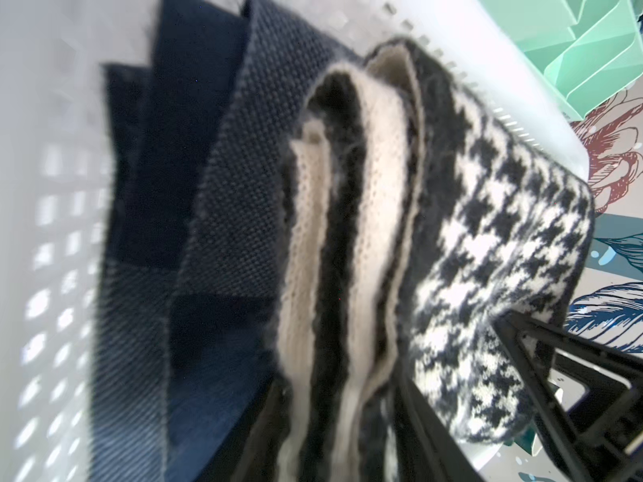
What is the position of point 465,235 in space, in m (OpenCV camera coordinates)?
(0.048, -0.002, 0.086)

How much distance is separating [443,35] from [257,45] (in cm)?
7.4

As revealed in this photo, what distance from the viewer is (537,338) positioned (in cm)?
14.8

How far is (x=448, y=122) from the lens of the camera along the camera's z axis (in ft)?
0.228

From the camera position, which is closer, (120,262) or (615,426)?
(120,262)

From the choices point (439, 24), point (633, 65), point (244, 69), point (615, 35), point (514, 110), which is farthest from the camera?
point (633, 65)

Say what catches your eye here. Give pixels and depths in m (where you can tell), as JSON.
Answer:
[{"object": "folded layers", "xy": [501, 250], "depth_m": 0.107}, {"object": "blue cloth", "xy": [229, 209]}]

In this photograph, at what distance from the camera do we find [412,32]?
9.7 cm

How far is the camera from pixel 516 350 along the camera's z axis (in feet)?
0.488

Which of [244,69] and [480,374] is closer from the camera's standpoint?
[244,69]

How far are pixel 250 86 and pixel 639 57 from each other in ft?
1.559

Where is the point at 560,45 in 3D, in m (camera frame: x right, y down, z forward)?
(0.233, -0.179, 0.244)

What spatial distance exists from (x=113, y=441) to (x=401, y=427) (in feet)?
0.304

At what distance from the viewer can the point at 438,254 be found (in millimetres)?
78

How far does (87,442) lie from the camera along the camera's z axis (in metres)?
0.092

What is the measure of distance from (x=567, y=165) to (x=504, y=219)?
15.5 cm

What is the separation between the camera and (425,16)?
0.310 ft

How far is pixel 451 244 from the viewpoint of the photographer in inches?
3.23
